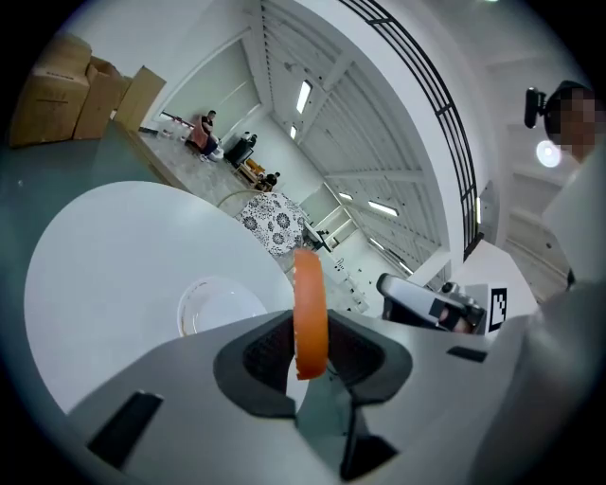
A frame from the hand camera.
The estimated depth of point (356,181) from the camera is 4258 mm.
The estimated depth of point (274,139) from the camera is 4885 mm.
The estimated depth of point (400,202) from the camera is 2983 mm.
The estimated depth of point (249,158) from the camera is 5021 mm.
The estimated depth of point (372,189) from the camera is 3781 mm.
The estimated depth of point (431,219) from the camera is 2308 mm.
